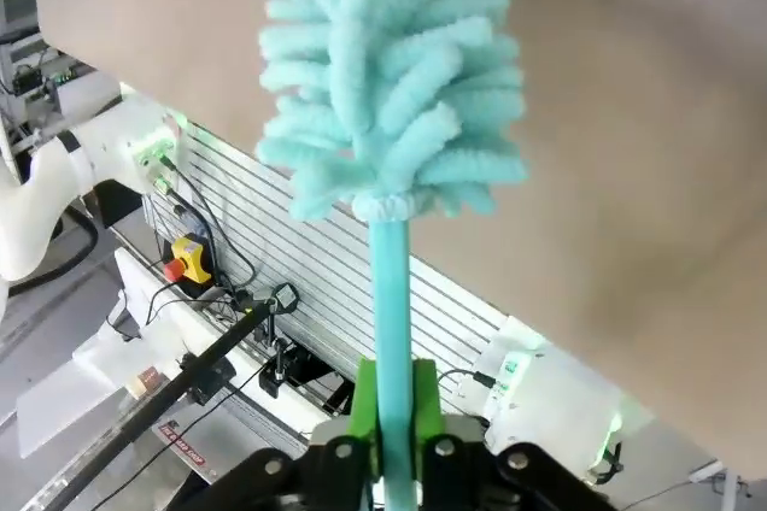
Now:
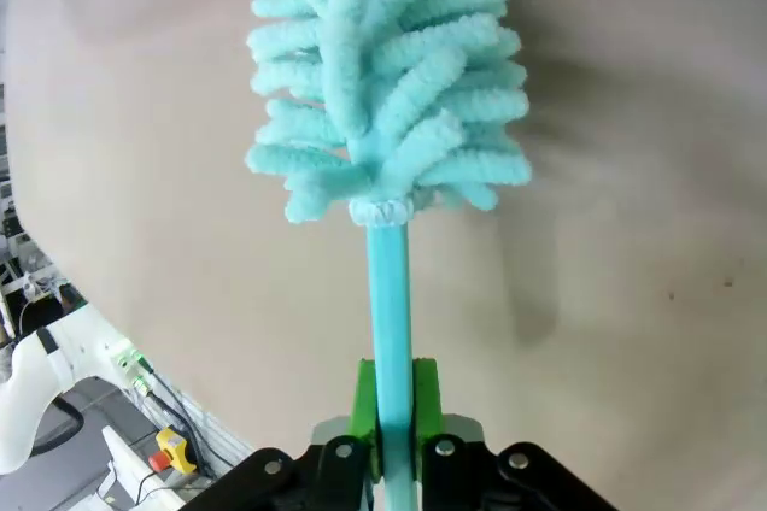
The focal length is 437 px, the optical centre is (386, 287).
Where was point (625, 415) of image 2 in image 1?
[673, 75]
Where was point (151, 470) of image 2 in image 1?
[163, 284]
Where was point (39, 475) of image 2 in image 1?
[46, 340]
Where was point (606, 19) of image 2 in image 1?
out of view
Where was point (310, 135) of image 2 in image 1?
moved
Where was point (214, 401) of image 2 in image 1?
[253, 138]
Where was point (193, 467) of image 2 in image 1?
[208, 276]
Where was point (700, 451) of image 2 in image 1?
[742, 126]
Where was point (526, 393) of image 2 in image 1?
[584, 50]
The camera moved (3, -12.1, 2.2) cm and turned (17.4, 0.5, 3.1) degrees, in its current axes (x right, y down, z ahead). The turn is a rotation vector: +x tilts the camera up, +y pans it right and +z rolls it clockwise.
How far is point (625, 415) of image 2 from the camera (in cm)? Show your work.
Same point in image 1: (673, 75)
Lens distortion: too large to triangulate
Depth by eye: about 17.9 cm
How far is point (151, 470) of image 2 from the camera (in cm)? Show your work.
Same point in image 1: (163, 284)
Lens distortion: too large to triangulate
Depth by eye: about 80.6 cm
